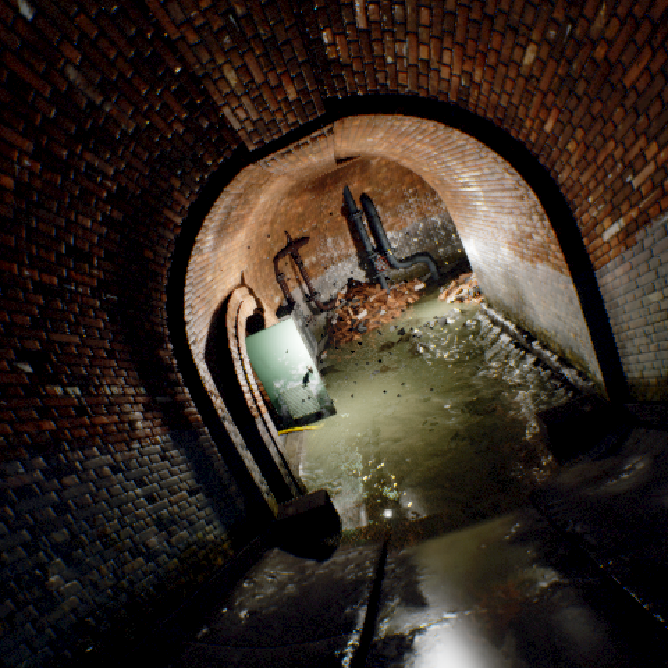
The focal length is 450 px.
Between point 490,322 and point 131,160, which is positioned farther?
point 490,322

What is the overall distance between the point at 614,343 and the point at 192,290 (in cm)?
479

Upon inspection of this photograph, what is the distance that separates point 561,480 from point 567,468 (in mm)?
361

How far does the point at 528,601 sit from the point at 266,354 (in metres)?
6.04

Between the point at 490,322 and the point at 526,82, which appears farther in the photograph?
the point at 490,322

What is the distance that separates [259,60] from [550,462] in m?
5.42

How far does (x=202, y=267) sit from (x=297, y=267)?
23.3 feet

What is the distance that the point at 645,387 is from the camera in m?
4.67

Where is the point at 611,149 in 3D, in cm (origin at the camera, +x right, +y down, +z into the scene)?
(208, -139, 348)

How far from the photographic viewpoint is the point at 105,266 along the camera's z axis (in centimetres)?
377

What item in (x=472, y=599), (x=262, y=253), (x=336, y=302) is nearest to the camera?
(x=472, y=599)

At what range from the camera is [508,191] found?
5.59 m

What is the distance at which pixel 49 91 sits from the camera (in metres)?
2.72

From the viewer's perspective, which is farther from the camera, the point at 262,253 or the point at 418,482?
the point at 262,253

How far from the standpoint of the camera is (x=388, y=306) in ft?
43.5

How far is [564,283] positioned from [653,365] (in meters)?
1.15

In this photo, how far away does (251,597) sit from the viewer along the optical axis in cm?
403

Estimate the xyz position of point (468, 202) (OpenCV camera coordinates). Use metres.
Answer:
(2.26, -2.23, 7.72)

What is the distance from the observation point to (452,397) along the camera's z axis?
8397 mm

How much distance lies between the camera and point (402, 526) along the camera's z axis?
584 centimetres

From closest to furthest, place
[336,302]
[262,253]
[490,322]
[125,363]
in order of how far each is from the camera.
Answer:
[125,363], [490,322], [262,253], [336,302]

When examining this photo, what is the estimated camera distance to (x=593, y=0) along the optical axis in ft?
8.90

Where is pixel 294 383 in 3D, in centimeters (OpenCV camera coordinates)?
(-78, 95, 847)
